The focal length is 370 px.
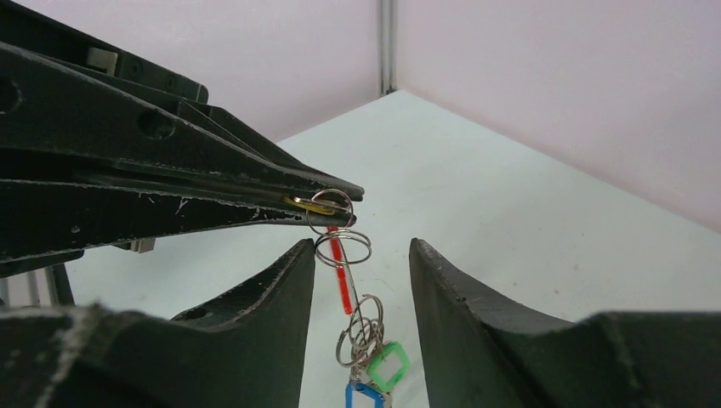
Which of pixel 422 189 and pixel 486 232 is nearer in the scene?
pixel 486 232

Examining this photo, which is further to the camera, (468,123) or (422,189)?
(468,123)

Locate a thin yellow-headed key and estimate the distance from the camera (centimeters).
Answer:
(310, 206), 13.5 centimeters

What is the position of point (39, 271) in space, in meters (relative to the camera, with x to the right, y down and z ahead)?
(-0.436, 0.089, 0.487)

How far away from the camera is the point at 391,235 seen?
51.0 cm

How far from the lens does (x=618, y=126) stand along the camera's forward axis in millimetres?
530

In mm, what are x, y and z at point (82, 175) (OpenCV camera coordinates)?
(-73, -8, 94)

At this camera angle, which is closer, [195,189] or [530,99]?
[195,189]

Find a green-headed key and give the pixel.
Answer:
(388, 365)

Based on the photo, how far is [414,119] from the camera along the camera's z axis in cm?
74.2

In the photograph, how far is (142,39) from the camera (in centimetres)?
54.2

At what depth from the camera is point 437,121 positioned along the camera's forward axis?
731mm

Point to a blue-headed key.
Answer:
(360, 398)

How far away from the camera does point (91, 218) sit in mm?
97

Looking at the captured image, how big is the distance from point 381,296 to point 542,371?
402 mm

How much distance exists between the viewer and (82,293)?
0.46 meters

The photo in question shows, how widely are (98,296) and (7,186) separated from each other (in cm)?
46.6

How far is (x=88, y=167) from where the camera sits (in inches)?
3.73

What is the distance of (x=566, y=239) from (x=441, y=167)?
0.22 metres

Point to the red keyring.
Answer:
(341, 280)

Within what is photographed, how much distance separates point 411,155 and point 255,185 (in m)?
0.55
